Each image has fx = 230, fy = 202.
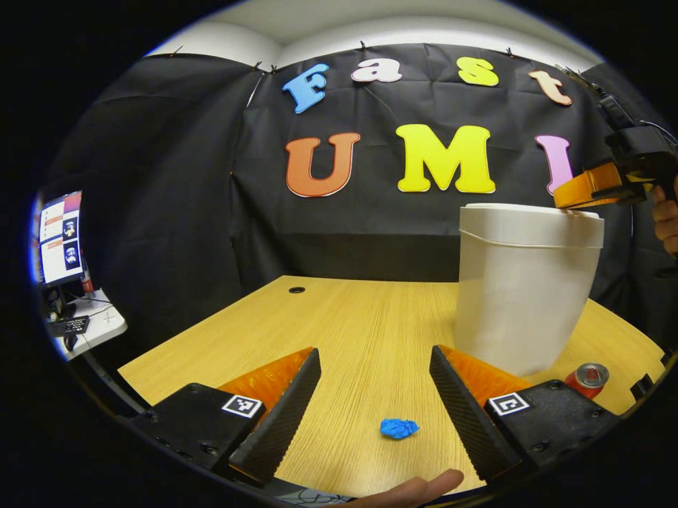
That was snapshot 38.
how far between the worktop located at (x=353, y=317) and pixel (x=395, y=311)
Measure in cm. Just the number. 10.0
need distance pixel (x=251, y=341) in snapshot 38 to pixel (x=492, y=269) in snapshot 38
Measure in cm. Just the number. 42.0
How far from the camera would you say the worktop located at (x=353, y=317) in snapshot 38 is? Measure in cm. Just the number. 46.6
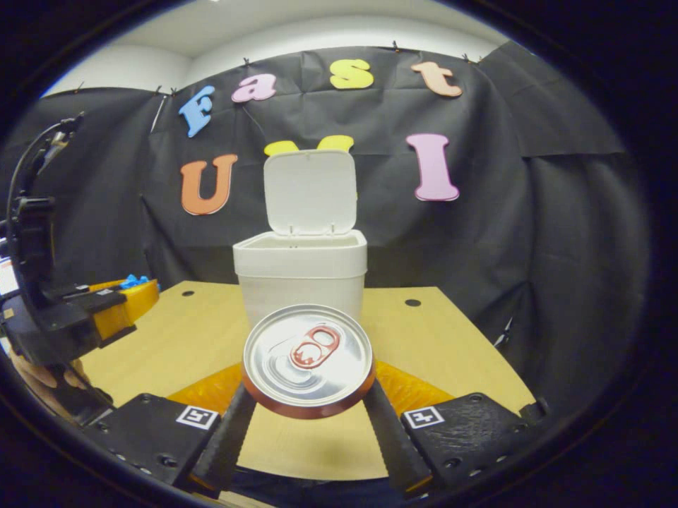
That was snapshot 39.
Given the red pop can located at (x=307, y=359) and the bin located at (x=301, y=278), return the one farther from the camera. bin
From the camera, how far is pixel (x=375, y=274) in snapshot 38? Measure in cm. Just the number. 73.7
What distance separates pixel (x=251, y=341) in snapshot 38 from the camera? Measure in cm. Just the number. 38.4
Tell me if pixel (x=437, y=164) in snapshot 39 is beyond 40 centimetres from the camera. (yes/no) Yes.
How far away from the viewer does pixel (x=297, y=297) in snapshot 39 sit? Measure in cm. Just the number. 28.4
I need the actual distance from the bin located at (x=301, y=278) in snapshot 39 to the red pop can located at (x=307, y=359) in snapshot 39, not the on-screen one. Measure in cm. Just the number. 18.5
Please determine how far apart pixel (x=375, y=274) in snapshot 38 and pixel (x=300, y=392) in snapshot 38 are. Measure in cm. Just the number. 65.6
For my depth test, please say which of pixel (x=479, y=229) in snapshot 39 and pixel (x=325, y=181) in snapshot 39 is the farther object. pixel (x=479, y=229) in snapshot 39
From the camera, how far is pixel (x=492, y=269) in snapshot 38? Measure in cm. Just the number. 20.0
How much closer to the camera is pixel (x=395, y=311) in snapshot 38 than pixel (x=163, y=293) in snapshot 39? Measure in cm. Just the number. 18.8
